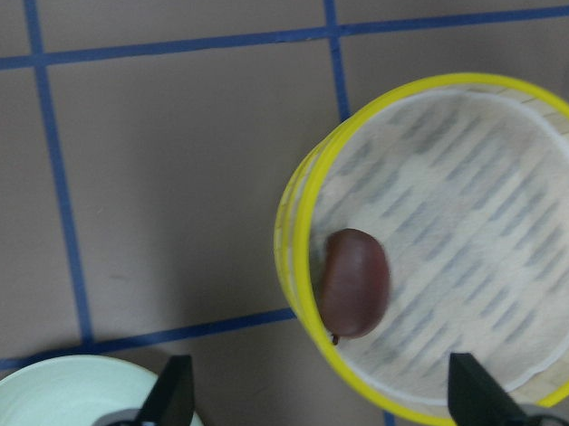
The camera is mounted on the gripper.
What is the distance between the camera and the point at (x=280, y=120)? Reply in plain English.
The point at (x=280, y=120) sits about 14.2 in away.
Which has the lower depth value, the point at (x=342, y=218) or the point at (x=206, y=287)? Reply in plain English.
The point at (x=342, y=218) is closer.
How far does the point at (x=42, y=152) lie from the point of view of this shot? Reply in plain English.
That's 13.3 in.
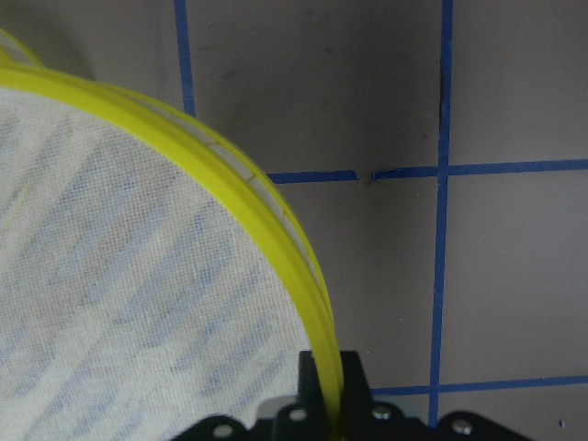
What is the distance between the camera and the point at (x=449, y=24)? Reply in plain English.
The point at (x=449, y=24) sits about 15.0 in away.
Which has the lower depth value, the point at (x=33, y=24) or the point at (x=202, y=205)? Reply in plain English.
The point at (x=202, y=205) is closer.
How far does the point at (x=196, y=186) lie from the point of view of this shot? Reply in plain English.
That's 5.5 in.
